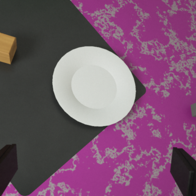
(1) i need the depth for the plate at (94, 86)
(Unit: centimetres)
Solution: The camera is 40.2 centimetres from the plate at (94, 86).
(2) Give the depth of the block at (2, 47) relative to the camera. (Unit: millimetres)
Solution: Somewhere near 345 millimetres.
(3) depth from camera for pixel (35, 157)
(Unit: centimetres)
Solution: Maybe 33.7 centimetres.
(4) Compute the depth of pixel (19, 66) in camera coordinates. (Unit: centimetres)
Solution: Its depth is about 37.8 centimetres.
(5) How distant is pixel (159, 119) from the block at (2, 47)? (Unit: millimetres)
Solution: Roughly 302 millimetres.
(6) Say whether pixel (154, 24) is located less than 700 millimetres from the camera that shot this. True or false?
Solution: true
